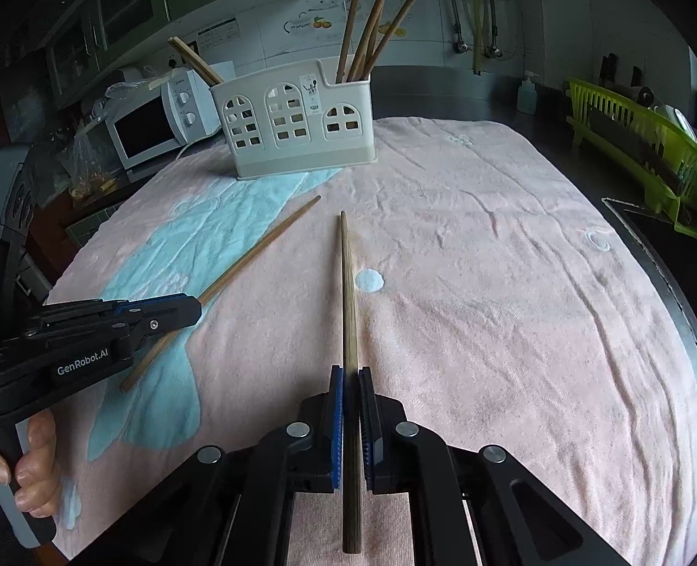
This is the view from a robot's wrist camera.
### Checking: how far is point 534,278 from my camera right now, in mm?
I'd say 175 mm.

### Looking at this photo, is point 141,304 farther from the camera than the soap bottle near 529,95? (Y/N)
N.

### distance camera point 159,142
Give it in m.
I'd estimate 0.717 m.

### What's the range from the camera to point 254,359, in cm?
Maybe 15.9 cm.

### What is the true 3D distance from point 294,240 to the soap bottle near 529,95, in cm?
About 97.3 cm apart.

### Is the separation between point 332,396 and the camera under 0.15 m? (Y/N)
Y.

